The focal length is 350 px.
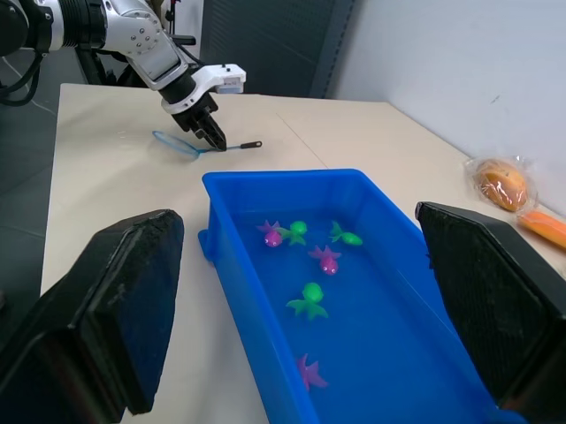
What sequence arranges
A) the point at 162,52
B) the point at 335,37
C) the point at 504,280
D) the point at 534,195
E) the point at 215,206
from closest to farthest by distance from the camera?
the point at 504,280 → the point at 215,206 → the point at 162,52 → the point at 534,195 → the point at 335,37

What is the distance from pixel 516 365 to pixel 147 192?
403 mm

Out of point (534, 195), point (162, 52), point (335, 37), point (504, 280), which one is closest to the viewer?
point (504, 280)

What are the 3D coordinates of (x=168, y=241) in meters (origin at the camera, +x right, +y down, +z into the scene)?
(-0.028, 0.008, 0.085)

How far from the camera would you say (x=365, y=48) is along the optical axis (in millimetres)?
1031

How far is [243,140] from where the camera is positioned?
0.570 metres

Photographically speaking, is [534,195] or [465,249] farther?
[534,195]

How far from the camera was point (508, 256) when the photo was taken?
0.064m

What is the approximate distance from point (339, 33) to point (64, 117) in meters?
0.792

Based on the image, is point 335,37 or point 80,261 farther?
point 335,37

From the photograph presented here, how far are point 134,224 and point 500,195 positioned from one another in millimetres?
675

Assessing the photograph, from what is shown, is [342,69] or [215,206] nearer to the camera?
[215,206]

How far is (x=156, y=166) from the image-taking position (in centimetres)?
45.4

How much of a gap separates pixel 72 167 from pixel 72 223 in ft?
0.360

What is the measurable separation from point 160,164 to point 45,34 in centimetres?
18.4

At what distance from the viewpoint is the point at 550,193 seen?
2.077 ft

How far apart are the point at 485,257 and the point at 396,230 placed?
296mm

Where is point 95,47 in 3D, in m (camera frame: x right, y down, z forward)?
(-0.200, -0.173, 0.365)

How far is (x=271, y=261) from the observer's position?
0.338 meters

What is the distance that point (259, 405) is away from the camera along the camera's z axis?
0.783 feet

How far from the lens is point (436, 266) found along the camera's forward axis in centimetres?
9.1

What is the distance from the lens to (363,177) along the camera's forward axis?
0.392 meters

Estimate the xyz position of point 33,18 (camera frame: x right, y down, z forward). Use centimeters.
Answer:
(-22.8, -17.5, 31.2)
